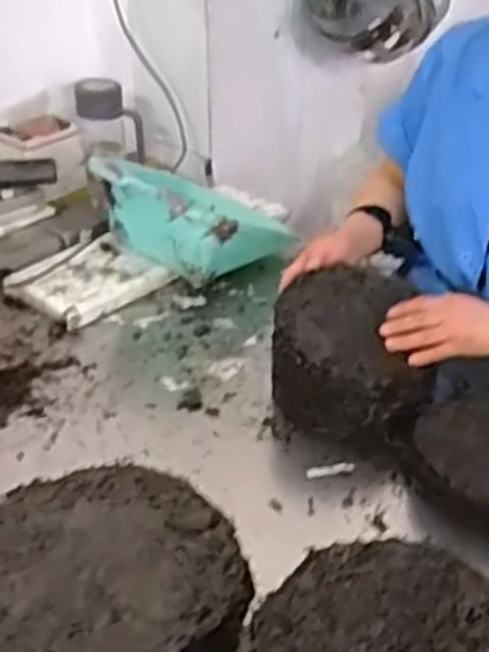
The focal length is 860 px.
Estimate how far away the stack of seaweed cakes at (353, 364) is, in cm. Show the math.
Edges: (363, 265), (363, 456)
Actual size ≈ 23.4 cm
Size in pixels = 456 - 265 = 191 px
Distance from the camera = focal length × actual size / size in pixels = 860 × 23.4 / 191 = 105.4 cm
